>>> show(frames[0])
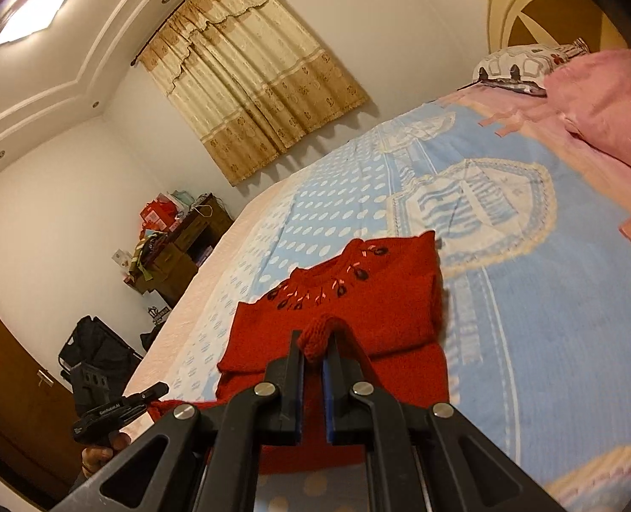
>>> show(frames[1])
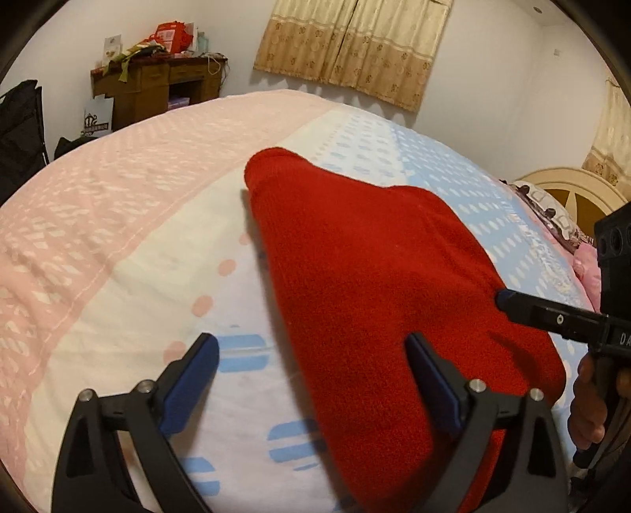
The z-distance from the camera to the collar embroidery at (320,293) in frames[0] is 45.6 centimeters.
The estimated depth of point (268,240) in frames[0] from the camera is 82.8 centimeters.
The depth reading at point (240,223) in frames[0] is 127.3 centimeters.
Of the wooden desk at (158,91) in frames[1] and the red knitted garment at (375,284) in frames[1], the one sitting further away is the wooden desk.
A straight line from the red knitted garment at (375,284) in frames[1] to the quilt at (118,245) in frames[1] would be 16.3 centimeters long.
